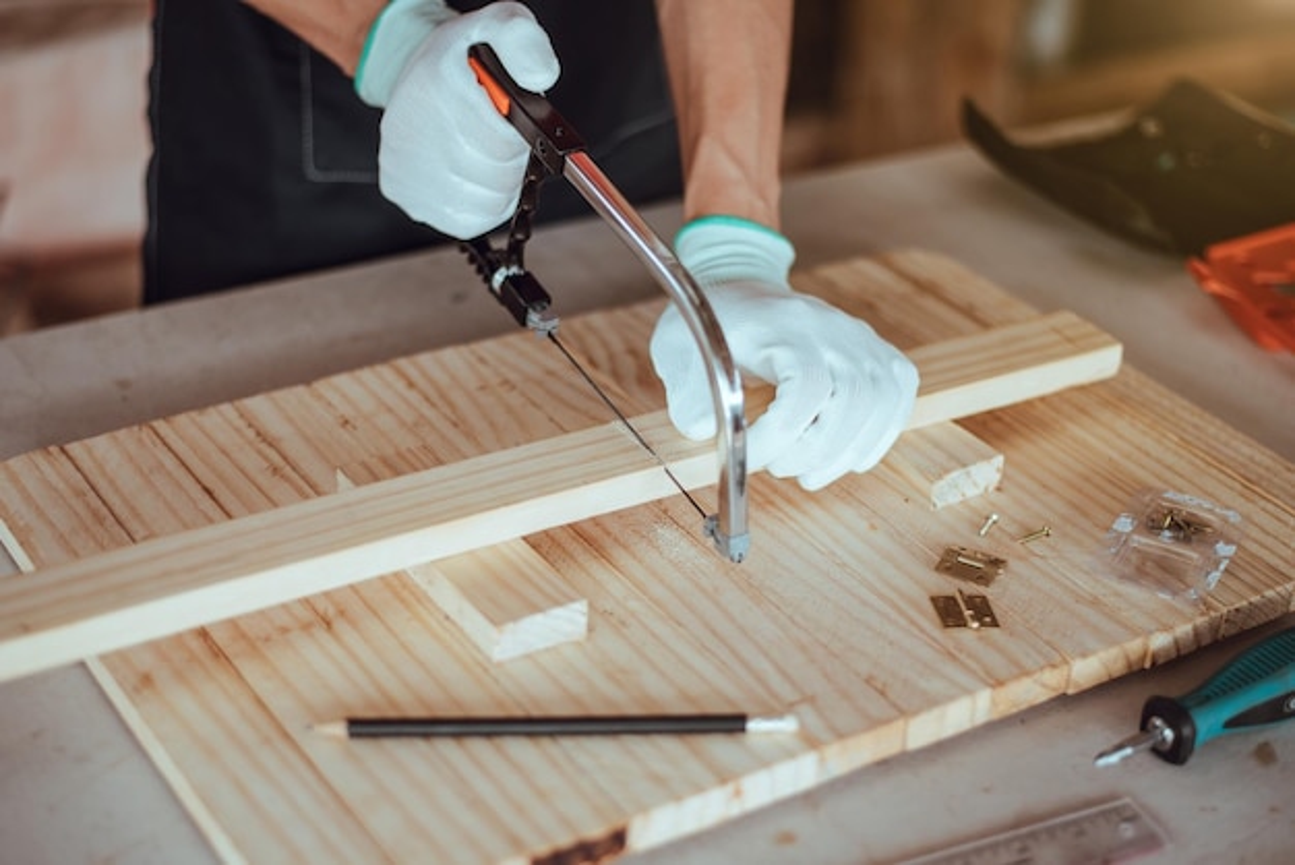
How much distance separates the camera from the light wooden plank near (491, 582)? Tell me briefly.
Depth: 100.7 cm.
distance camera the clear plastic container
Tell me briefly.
106.7 cm or so.
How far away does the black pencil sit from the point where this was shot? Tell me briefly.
Close to 95.3 cm.
